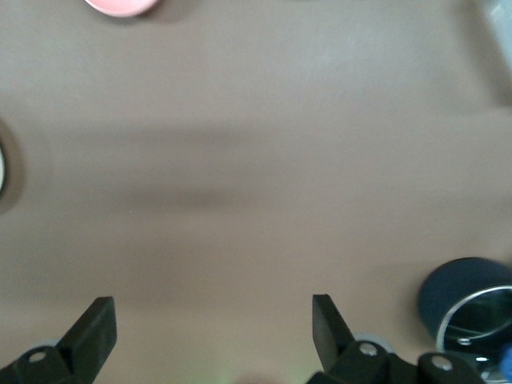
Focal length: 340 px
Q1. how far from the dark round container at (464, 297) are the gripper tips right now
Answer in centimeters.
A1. 44.4 cm.

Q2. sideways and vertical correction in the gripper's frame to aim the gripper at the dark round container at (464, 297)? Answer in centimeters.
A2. Right 32.3 cm and down 13.7 cm.

